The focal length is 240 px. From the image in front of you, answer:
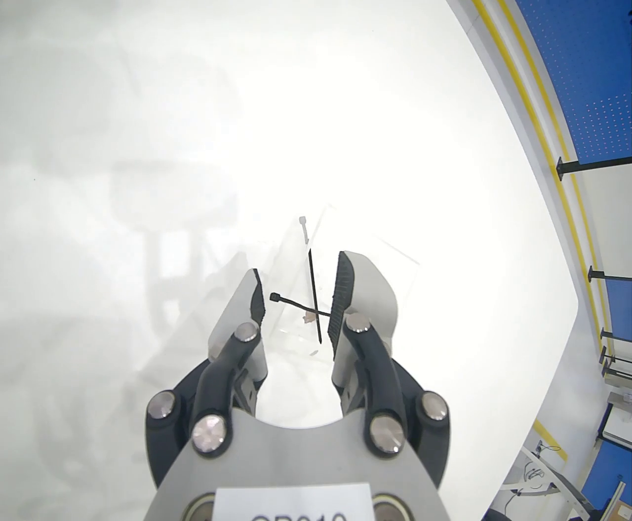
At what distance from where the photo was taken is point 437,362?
27.2 cm

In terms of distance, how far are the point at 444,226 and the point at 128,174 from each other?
0.285 m

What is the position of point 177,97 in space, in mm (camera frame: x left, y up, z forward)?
(82, 97, 147)

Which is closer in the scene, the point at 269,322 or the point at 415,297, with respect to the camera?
the point at 269,322

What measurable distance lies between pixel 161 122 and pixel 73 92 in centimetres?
4.6

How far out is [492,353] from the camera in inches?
12.84

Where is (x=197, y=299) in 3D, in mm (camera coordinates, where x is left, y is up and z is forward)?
(73, -30, 158)

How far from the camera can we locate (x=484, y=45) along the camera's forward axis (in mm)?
1235

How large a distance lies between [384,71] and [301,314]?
23.1 cm

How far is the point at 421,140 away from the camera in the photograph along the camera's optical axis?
0.797ft

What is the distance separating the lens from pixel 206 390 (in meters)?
0.065

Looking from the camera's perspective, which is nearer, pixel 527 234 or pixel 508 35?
pixel 527 234

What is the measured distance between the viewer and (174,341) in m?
0.153

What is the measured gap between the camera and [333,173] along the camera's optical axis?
0.654 feet

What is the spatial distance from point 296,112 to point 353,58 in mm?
80

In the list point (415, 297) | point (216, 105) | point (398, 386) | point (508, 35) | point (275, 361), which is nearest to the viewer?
point (398, 386)

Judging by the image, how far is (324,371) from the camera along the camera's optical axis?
8.04 inches
